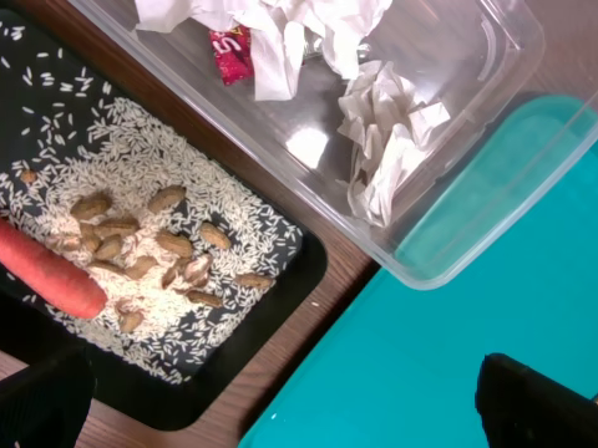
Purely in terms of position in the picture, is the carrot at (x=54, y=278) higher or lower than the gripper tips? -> Higher
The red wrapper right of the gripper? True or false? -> False
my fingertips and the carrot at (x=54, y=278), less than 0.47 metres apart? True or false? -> True
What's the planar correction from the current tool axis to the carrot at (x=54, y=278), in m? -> left: 0.155 and down: 0.078
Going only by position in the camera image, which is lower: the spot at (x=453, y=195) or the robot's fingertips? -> The robot's fingertips
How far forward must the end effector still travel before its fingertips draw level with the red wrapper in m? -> 0.176
